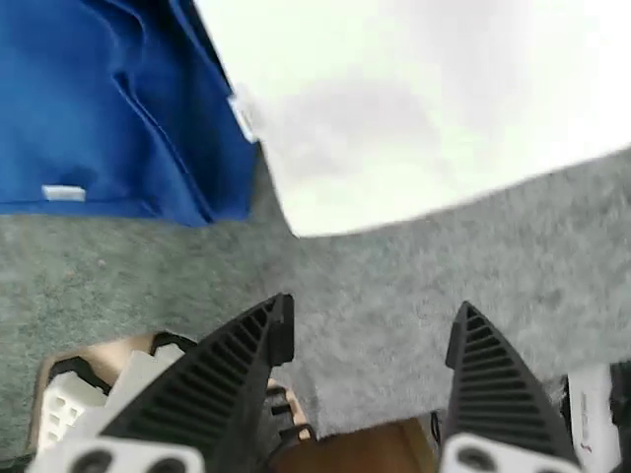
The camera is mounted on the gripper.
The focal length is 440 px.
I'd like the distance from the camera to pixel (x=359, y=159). 6.4 in
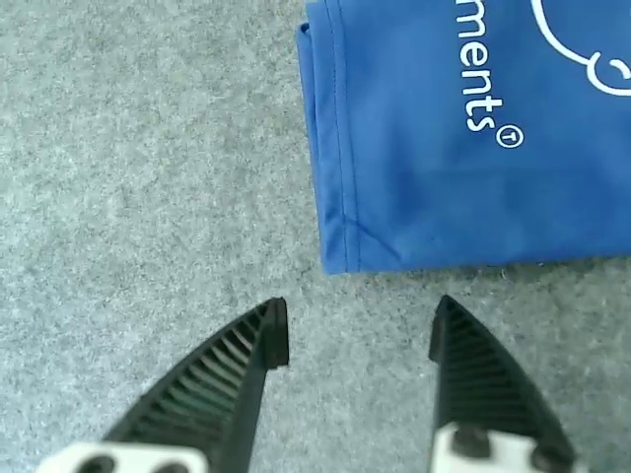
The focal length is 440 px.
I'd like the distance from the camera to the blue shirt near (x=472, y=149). 8.4 in
